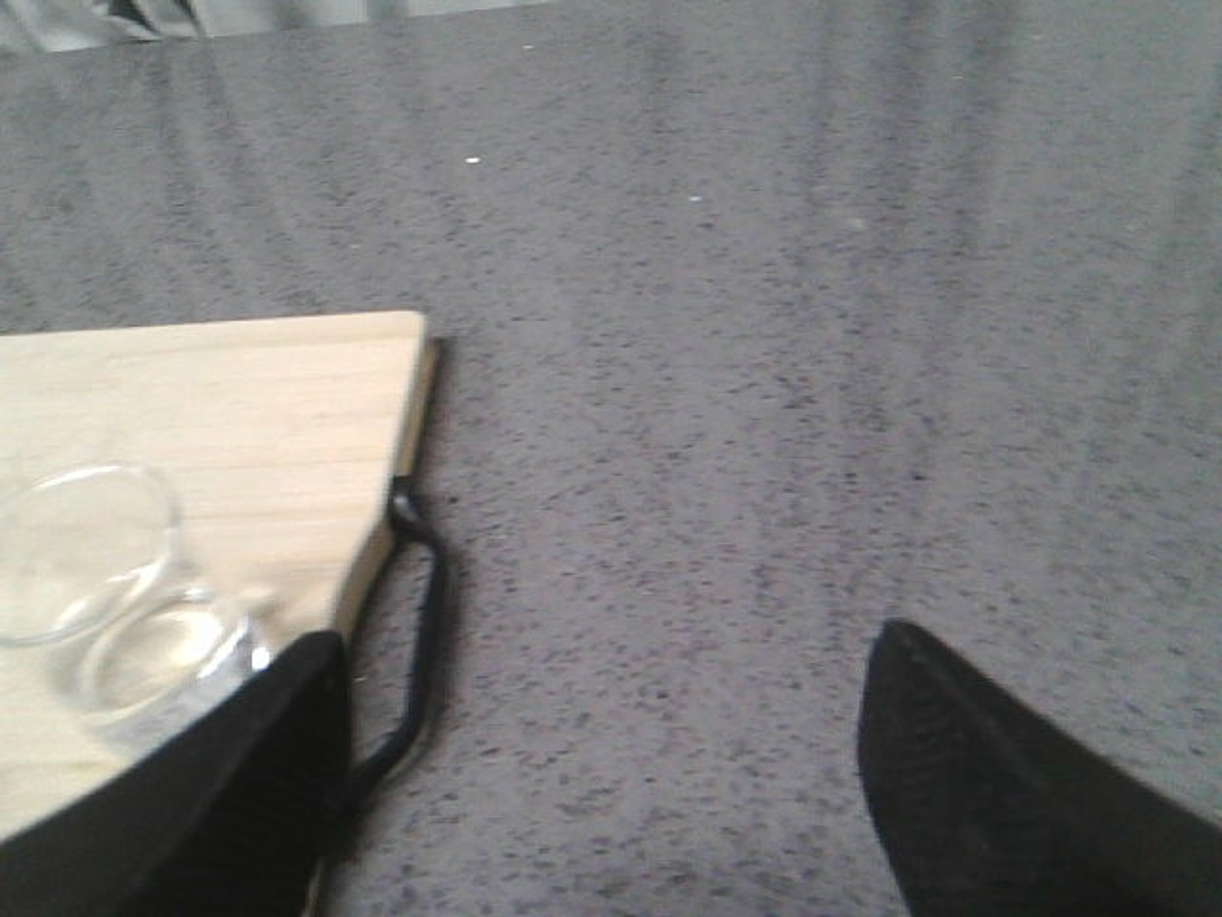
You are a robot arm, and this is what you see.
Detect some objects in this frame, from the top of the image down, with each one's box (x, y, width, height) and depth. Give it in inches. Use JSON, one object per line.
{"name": "light wooden board", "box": [0, 311, 432, 528], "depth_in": 12.0}
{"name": "black handle", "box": [342, 476, 107, 340], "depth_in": 11.1}

